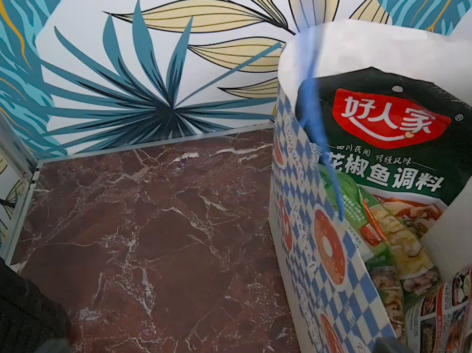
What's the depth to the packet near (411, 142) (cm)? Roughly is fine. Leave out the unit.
33

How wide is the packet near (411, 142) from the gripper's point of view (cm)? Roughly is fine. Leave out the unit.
18

